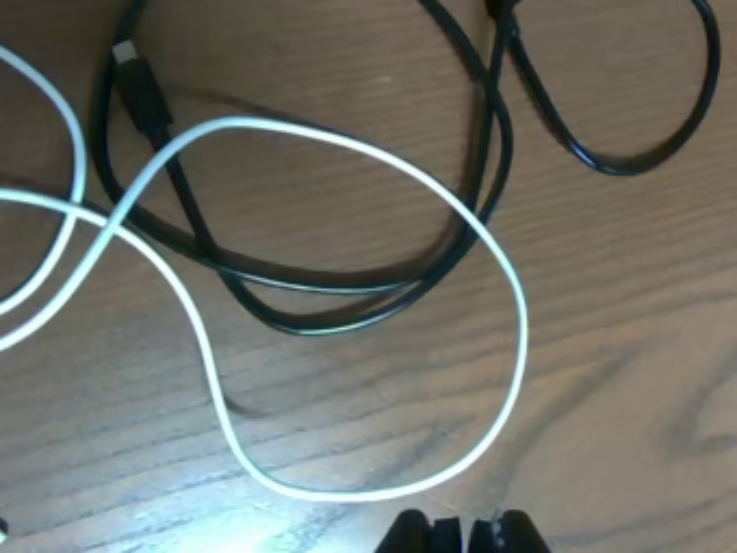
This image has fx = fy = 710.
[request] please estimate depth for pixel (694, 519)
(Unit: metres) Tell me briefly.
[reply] It's about 0.291 m away.
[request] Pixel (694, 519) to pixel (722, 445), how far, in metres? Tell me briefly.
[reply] I'd say 0.035 m.
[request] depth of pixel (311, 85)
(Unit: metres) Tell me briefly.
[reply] I'd say 0.249 m.
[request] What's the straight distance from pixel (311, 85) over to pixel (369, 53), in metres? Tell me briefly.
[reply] Around 0.025 m.
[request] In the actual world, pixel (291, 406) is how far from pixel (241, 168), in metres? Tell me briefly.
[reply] I'd say 0.082 m.
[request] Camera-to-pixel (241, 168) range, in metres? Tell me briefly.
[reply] The depth is 0.243 m.
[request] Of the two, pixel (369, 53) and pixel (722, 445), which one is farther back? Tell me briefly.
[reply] Pixel (722, 445) is more distant.
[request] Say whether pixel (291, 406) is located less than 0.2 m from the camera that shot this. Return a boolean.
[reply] False
